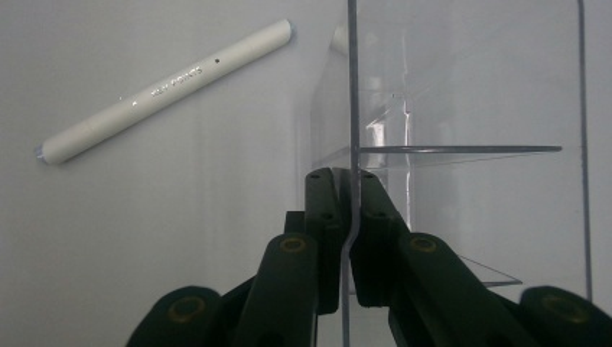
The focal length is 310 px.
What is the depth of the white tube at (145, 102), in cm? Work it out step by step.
Actual size ~ 15.0 cm
Edges: (40, 158), (291, 26)
Size in pixels = sqrt((291 - 40)**2 + (158 - 26)**2) = 284 px
Depth = focal length * actual size / size in pixels = 310 * 15.0 / 284 = 16.4 cm
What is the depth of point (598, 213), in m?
0.228
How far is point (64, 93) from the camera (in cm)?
16.6
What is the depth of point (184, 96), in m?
0.174
